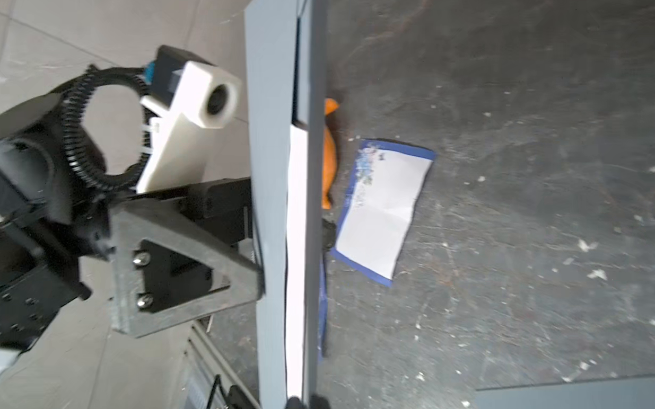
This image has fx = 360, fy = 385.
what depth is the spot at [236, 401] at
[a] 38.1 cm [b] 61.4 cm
[b]
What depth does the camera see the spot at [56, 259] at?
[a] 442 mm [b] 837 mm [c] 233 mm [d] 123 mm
[c]
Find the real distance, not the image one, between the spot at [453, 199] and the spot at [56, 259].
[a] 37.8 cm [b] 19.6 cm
[a]
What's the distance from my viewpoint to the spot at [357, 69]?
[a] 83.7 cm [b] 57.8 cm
[b]
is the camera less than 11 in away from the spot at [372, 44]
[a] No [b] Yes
[a]
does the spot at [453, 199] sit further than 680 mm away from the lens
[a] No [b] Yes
[a]
